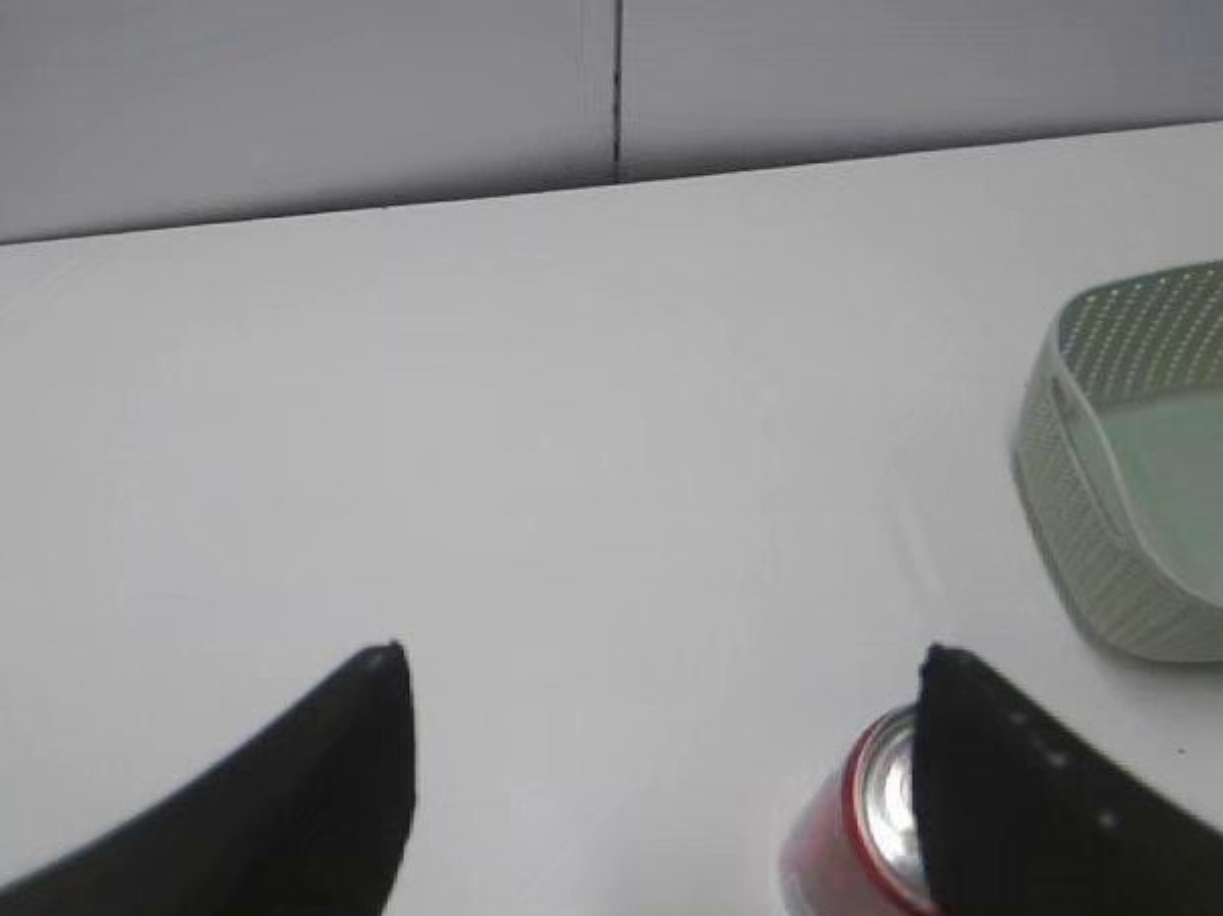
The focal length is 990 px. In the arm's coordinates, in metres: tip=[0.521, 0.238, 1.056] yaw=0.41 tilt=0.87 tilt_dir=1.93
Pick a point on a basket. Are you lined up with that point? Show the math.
Basket: at (1161, 364)
Where the gripper would land if lowered straight down: (598, 906)
Gap right in the image: about 0.256 m
Gap up in the image: about 0.235 m
Image right, in the arm's axes = (cos(yaw), sin(yaw)) = (cos(0.41), sin(0.41)) = (0.917, 0.399)
Image up, in the arm's axes = (-sin(yaw), cos(yaw)) = (-0.399, 0.917)
Move = gap right * image right + gap up * image up = 0.256 * (0.917, 0.399) + 0.235 * (-0.399, 0.917) = (0.141, 0.318) m
Target = tip + move = (0.521, 0.238) + (0.141, 0.318) = (0.662, 0.556) m
Length of the move = sqrt(0.141^2 + 0.318^2) = 0.348 m
Lined up (within 0.02 m)? 0.348 >= 0.02, so no
